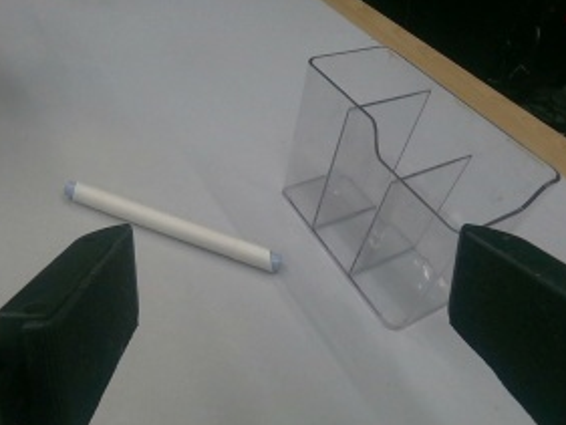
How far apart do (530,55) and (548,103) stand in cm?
24.4

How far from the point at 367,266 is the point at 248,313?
73mm

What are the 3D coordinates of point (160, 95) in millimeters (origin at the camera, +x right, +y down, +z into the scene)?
(-108, -102, 377)

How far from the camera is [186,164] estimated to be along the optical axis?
32.2 centimetres

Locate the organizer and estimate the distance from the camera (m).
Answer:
(403,182), 0.212 m

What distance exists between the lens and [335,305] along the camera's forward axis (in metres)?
0.26

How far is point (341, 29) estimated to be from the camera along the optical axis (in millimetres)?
542

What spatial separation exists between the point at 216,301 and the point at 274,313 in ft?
0.11

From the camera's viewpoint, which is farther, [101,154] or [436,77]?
[436,77]

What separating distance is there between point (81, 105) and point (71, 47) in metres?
0.10

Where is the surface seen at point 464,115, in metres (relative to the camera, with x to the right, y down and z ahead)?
(0.097, -0.052, 0.246)

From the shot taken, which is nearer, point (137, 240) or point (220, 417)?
point (220, 417)

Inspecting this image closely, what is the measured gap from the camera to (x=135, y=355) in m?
0.21

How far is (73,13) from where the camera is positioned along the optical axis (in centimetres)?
45.4

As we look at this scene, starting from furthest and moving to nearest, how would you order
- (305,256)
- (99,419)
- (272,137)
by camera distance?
(272,137)
(305,256)
(99,419)

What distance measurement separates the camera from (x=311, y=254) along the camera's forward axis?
0.28 metres

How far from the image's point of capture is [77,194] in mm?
269

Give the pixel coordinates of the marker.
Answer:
[170,226]

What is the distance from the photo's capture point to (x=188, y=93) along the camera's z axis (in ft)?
1.27
